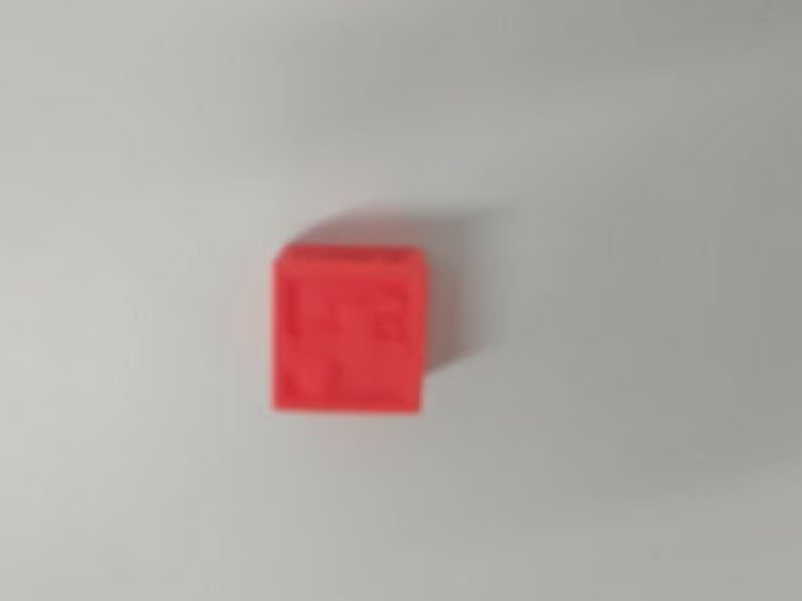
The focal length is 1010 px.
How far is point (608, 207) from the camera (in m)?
0.40
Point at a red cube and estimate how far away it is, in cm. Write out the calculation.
Location: (349, 301)
Edge pixels: (276, 326), (426, 330)
Size in the image = √((426 - 276)² + (330 - 326)²) = 150 px
Actual size ≈ 5.3 cm
Distance from the camera = focal length · actual size / size in the image = 1010 · 5.3 / 150 = 35.7 cm
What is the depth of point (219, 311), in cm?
40.6
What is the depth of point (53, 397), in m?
0.41
